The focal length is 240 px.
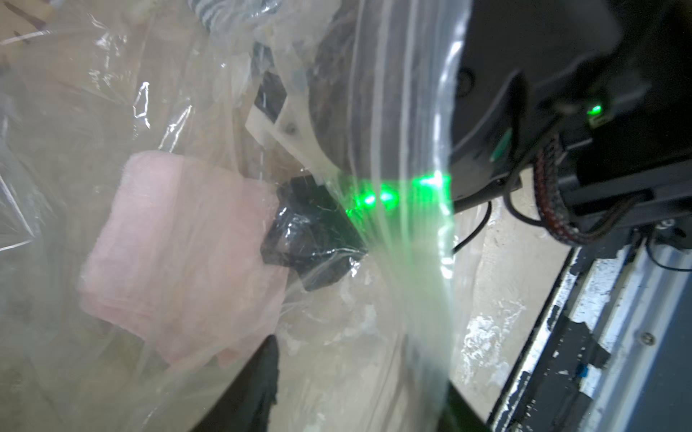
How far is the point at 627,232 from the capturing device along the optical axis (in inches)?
9.29

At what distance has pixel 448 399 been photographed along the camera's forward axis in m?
0.063

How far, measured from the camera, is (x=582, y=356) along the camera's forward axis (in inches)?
8.73

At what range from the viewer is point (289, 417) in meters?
0.231

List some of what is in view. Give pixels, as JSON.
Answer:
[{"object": "towel", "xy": [180, 261]}]

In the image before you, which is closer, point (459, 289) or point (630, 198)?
point (630, 198)

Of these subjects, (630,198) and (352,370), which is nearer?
(630,198)

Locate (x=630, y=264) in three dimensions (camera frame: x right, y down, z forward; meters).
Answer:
(0.275, 0.047, 0.231)

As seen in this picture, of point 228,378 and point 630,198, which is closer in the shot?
point 630,198

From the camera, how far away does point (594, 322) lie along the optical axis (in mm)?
225

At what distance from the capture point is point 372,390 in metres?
0.230

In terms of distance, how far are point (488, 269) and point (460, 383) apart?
10.4 cm

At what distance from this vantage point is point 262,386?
0.075 m

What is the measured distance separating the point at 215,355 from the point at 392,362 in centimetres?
17.0

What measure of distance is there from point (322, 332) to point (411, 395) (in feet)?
0.560

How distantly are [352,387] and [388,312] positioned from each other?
74 mm

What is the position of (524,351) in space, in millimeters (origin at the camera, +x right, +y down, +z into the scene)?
(169, 122, 226)

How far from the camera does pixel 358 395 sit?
0.230 m
